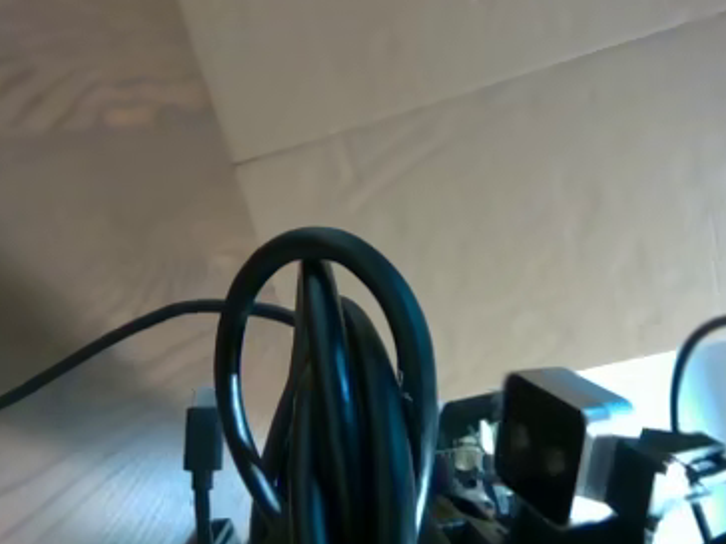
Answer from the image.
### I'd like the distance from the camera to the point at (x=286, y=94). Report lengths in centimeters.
About 88.5 cm.

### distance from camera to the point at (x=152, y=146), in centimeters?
About 70.8 cm.

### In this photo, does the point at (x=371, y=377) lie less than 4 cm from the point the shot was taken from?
No.

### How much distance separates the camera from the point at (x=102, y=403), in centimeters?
About 51.8 cm.

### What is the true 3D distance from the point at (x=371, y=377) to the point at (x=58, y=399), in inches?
About 18.0 in.

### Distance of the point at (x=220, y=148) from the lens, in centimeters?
About 89.1 cm.

